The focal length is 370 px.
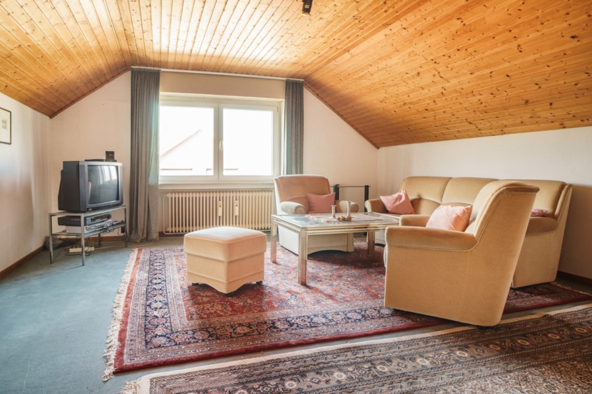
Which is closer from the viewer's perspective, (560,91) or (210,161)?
(560,91)

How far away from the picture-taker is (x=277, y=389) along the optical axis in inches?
68.7

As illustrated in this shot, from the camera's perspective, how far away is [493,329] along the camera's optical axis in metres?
2.41

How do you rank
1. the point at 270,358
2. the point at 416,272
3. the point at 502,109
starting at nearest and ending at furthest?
1. the point at 270,358
2. the point at 416,272
3. the point at 502,109

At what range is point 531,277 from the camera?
3273mm

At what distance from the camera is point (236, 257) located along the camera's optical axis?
2961 mm

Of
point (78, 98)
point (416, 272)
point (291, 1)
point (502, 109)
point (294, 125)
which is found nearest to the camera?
point (416, 272)

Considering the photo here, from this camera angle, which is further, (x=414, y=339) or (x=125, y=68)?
(x=125, y=68)

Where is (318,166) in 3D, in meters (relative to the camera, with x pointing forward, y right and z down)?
(6.12, 0.36, -0.50)

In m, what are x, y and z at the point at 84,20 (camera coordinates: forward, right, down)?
(3.09, -1.76, -1.47)

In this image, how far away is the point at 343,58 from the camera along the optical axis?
179 inches

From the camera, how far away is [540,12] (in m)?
2.61

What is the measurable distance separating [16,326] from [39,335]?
26 centimetres

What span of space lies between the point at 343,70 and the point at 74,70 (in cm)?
310

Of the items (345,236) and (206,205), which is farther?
(206,205)

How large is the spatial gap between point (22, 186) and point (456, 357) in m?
4.27

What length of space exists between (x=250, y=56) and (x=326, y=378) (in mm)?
3979

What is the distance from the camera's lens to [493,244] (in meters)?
2.31

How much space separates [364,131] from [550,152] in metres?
2.91

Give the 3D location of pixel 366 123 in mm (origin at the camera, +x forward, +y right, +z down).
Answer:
(5855, 1102, -1164)

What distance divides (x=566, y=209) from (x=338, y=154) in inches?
136

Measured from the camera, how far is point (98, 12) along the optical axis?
3090 mm

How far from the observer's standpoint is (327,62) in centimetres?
486
